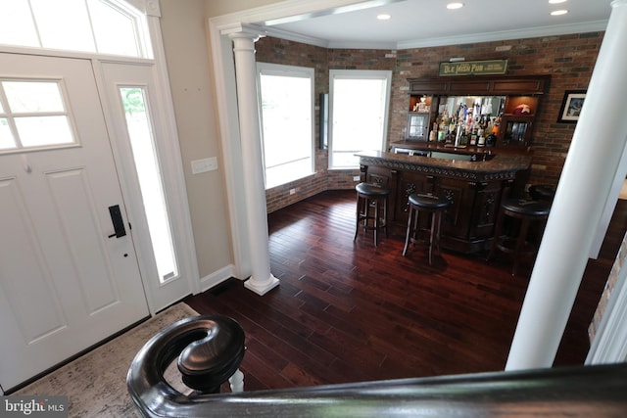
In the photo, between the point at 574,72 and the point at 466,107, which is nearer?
the point at 574,72

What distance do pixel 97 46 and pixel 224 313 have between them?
2444 millimetres

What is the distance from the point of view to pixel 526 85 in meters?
4.74

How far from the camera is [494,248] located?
148 inches

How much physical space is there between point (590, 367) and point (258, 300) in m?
3.07

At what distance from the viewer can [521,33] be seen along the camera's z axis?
4.76 m

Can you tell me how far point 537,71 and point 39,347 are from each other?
6957mm

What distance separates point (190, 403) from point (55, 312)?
8.02 feet

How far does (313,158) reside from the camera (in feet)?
20.2

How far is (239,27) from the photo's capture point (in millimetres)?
2449

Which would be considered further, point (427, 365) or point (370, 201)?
point (370, 201)

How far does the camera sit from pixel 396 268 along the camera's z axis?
364 cm

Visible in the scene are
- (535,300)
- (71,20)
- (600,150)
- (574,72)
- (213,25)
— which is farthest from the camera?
(574,72)

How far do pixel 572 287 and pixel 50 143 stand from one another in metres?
3.23

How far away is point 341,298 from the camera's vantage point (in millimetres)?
3141

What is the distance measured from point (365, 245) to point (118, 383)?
120 inches

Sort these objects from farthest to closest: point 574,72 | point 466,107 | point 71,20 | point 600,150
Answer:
1. point 466,107
2. point 574,72
3. point 71,20
4. point 600,150

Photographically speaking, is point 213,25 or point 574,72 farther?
point 574,72

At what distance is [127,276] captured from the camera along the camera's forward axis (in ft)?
8.61

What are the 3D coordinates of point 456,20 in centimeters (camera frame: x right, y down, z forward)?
(197, -262, 417)

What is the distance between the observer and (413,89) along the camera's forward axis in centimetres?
583

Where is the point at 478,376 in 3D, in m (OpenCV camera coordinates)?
(0.19, 0.19, 0.34)

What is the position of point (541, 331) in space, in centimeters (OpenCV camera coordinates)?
(119, 64, 157)
